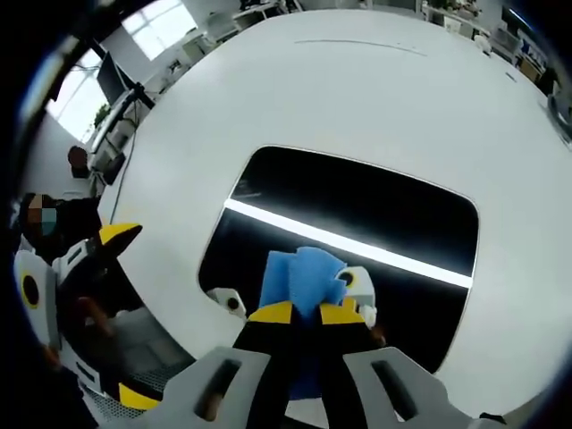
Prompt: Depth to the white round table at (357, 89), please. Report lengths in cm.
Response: 19.4cm

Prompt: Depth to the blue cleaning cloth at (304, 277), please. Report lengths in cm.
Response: 10.8cm

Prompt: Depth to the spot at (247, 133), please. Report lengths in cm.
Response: 21.1cm

